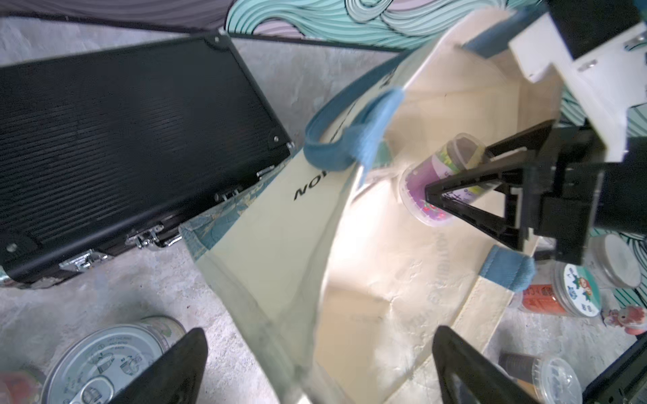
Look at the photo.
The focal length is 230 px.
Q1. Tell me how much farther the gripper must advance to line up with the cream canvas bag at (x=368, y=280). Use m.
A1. about 0.171 m

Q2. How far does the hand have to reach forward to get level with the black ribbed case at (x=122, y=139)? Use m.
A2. about 0.179 m

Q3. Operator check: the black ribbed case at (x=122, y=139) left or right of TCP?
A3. left

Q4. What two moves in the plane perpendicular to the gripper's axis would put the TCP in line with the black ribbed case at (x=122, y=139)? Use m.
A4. 0.206 m to the left; 0.039 m up

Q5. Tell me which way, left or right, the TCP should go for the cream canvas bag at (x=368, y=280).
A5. right

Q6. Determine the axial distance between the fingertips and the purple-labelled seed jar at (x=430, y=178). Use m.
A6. about 0.149 m

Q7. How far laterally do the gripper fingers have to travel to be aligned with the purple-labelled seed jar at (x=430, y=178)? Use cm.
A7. 11.0 cm to the right

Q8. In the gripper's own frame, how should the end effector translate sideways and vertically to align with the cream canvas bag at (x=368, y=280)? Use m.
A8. 0.066 m to the right; 0.137 m down

